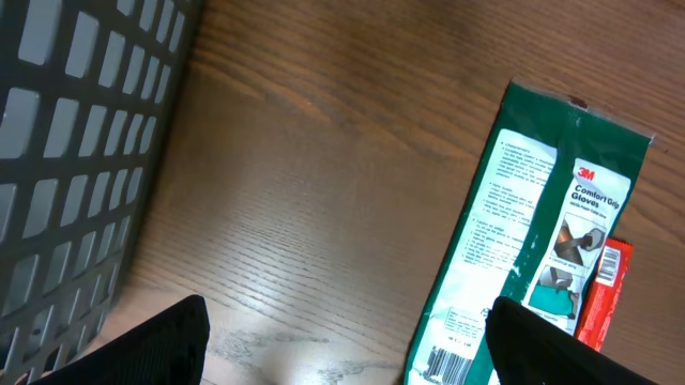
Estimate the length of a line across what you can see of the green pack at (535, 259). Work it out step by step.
Real size ≈ 12.2 cm
Opposite edges: (455, 229), (588, 279)
Size in the image = sqrt((588 - 455)^2 + (279 - 229)^2) = 142 px
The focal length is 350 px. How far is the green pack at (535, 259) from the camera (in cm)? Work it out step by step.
Depth = focal length * real size / size in the image = 350 * 12.2 / 142 = 30.1 cm
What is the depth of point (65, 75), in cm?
14.1
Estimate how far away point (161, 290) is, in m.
0.299
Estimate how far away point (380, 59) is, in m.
0.289
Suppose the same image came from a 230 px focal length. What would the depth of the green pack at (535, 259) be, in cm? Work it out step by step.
Depth = focal length * real size / size in the image = 230 * 12.2 / 142 = 19.8 cm
